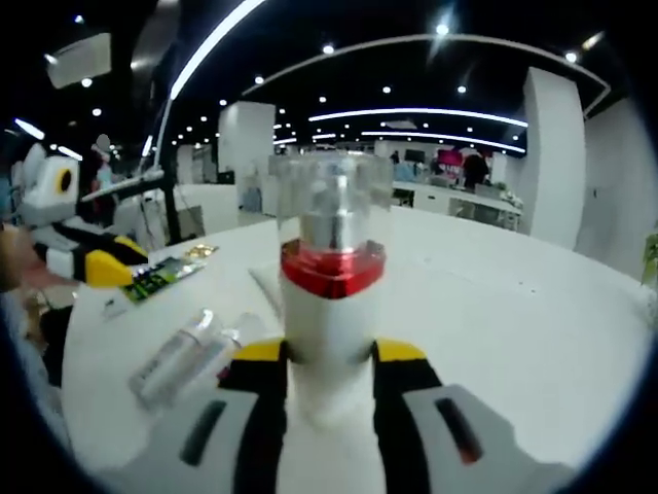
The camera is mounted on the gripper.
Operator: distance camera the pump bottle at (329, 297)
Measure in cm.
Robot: It's roughly 7.8cm from the lens.
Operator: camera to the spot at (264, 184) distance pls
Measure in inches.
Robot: About 145.5in from the camera.
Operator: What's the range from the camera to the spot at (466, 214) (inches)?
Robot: It's roughly 99.4in from the lens.
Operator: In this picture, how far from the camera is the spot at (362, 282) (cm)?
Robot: 8.0cm or so.
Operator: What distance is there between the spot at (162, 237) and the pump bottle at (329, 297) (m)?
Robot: It's about 1.867m.
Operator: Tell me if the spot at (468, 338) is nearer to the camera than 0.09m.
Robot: Nope.
